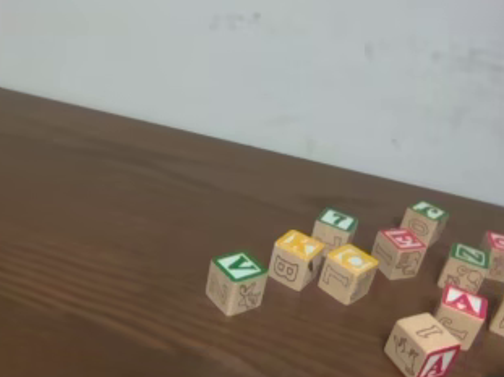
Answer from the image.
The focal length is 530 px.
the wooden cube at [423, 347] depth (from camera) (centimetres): 32.0
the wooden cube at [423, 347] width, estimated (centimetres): 4.5
